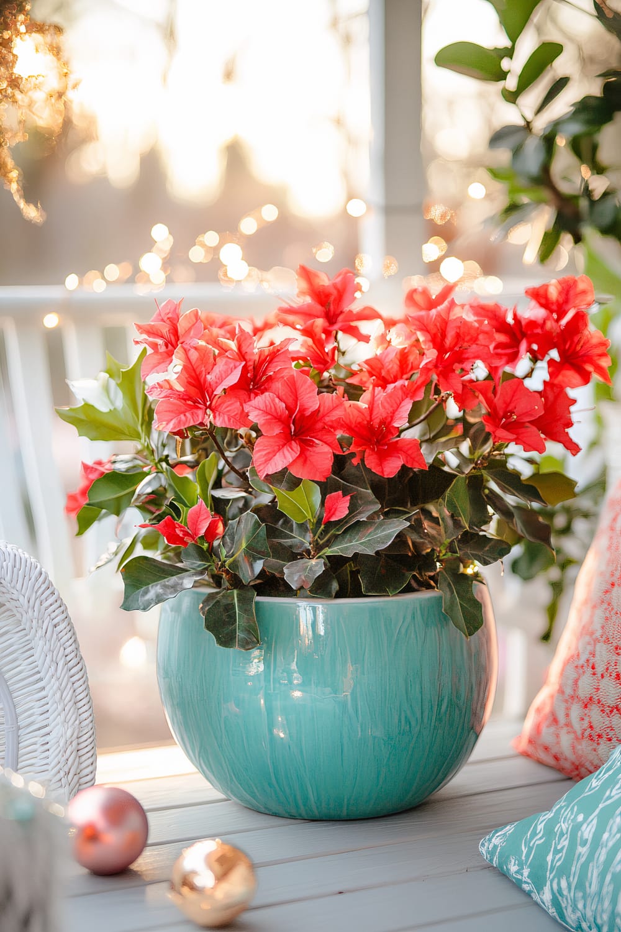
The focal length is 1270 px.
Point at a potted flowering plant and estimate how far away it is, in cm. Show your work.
Location: (334, 516)
Opposite edges: (219, 785), (442, 289)
Apparent size = sqrt((442 - 219)^2 + (785 - 289)^2) = 544 px
Physical size ≈ 45.9 cm
Depth = focal length * physical size / apparent size = 1270 * 45.9 / 544 = 107.2 cm
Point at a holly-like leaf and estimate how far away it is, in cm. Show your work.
Location: (365, 537)
Opposite edges: (322, 552), (407, 524)
Apparent size = sqrt((407 - 322)^2 + (552 - 524)^2) = 89 px
Physical size ≈ 7.2 cm
Depth = focal length * physical size / apparent size = 1270 * 7.2 / 89 = 102.7 cm
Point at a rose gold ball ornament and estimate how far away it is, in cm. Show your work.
Location: (212, 883)
Opposite edges: (200, 924), (223, 842)
Apparent size = sqrt((223 - 200)^2 + (924 - 842)^2) = 85 px
Physical size ≈ 6.4 cm
Depth = focal length * physical size / apparent size = 1270 * 6.4 / 85 = 95.6 cm
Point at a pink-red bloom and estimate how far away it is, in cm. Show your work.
Location: (296, 429)
Opposite edges: (296, 370), (296, 475)
Apparent size = 475 - 370 = 105 px
Physical size ≈ 8.2 cm
Depth = focal length * physical size / apparent size = 1270 * 8.2 / 105 = 99.2 cm
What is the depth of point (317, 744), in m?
1.054
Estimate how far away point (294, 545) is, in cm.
105.2
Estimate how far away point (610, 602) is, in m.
1.196
